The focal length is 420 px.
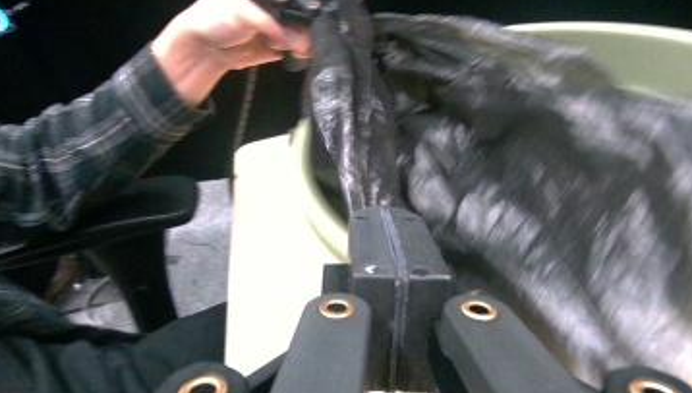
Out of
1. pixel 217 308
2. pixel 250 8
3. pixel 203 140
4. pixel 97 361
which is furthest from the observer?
pixel 203 140

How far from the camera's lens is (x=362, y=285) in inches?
3.06

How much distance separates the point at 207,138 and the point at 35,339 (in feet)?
3.487

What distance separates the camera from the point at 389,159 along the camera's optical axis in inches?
6.91

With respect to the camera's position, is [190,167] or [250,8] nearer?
[250,8]

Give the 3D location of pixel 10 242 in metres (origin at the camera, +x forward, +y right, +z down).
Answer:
(0.448, -0.366, 0.051)

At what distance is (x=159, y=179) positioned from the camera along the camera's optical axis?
531mm

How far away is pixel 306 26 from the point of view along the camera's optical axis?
296 millimetres

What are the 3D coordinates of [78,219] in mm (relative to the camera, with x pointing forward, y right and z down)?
(476, -309, 27)

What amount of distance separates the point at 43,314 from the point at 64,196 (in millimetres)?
121

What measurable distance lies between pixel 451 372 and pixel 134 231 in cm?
48.5

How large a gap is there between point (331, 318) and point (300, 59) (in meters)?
0.333

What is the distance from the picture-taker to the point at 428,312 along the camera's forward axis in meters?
0.078

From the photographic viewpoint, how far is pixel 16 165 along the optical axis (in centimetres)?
40.7

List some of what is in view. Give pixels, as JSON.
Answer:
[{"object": "bag", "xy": [549, 171]}]

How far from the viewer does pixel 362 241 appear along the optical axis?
94mm

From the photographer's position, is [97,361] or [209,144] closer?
[97,361]

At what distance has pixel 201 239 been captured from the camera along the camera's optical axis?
59.50 inches
